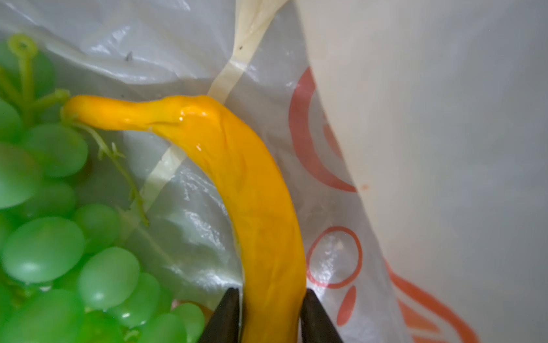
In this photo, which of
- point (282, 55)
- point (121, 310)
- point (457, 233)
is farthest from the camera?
point (457, 233)

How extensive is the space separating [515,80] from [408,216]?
0.088 metres

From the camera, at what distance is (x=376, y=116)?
0.374 feet

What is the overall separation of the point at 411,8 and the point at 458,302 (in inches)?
6.08

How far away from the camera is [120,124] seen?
0.088 meters

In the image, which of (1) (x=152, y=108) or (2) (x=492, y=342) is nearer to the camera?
(1) (x=152, y=108)

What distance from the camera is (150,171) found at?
10.5 centimetres

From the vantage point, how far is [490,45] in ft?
0.380

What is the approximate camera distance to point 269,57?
10.5cm

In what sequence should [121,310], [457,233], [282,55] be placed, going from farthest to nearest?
[457,233]
[282,55]
[121,310]

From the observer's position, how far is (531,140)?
12.4 centimetres

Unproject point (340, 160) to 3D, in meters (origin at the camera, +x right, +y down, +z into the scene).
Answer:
(0.034, -0.005, 0.115)

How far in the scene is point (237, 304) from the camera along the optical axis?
0.086 m

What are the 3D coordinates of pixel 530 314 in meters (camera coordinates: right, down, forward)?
(0.157, 0.081, 0.136)

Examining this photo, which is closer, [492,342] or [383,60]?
[383,60]

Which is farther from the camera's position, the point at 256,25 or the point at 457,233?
the point at 457,233

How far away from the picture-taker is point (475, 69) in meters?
0.116

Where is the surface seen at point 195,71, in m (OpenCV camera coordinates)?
(-0.037, -0.043, 0.101)

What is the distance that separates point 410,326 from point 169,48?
0.190 meters

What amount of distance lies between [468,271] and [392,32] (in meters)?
0.133

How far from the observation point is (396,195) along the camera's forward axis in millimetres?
120

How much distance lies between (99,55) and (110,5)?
20mm

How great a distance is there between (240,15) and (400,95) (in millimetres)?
87
